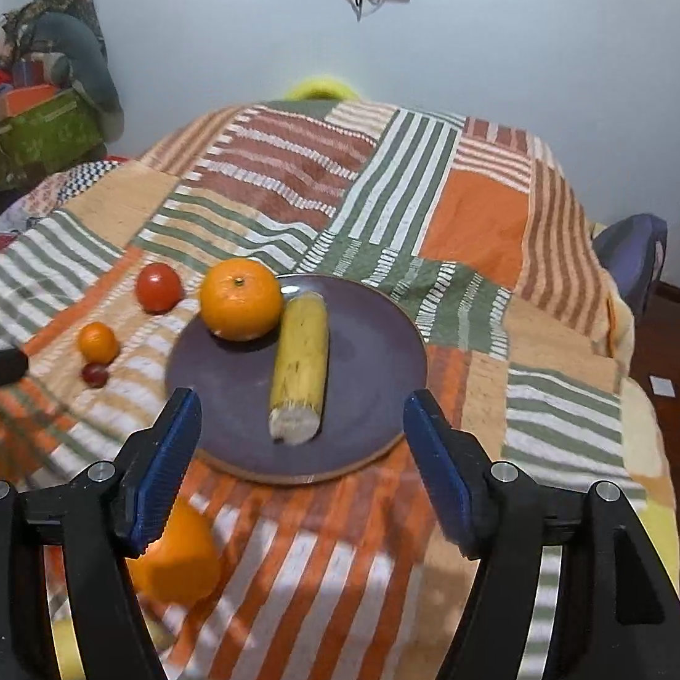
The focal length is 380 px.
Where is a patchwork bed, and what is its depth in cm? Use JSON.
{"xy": [472, 228], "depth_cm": 38.8}
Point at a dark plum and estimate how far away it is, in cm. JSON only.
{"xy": [94, 374], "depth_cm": 27.3}
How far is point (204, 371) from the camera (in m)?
0.284
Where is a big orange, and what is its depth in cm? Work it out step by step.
Pixel: (241, 299)
Edges: (199, 299), (284, 299)
Size in pixels = 284 − 199 = 85 px
Physical size ≈ 6.6 cm
Depth = focal length × physical size ÷ size in pixels = 380 × 6.6 ÷ 85 = 29.5 cm
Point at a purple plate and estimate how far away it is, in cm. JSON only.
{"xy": [373, 388], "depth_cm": 25.8}
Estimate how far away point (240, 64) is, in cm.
112.9
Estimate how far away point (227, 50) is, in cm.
110.0
